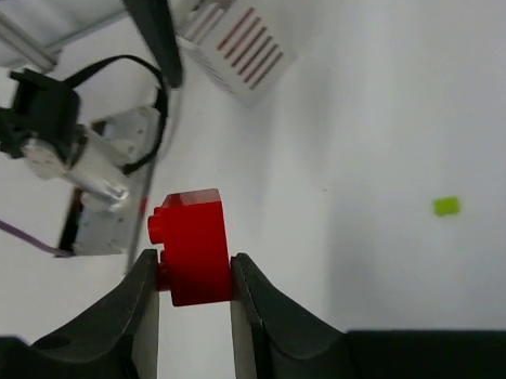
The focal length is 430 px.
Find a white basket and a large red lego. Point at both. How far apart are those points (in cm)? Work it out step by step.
White basket: at (226, 29), depth ≈ 39.1 cm
Large red lego: at (186, 224), depth ≈ 12.9 cm
Difference in the image plane ≈ 16.6 cm
Depth difference = 39.1 - 12.9 = 26.2 cm
Distance = √(difference in the image plane² + depth difference²) = √(16.6² + 26.2²) = 31.0 cm
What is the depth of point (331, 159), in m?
0.383
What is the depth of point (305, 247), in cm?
36.4
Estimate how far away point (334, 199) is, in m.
0.366
